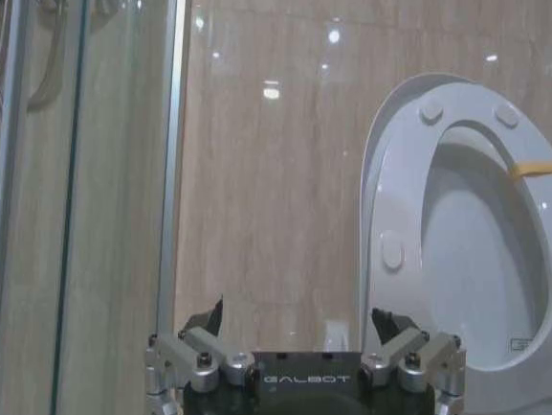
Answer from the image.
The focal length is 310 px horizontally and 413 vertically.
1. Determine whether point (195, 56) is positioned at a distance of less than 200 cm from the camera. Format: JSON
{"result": true}
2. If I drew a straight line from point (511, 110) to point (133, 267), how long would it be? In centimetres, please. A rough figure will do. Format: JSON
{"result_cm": 76}
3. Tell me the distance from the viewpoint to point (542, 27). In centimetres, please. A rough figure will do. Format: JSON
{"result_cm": 86}
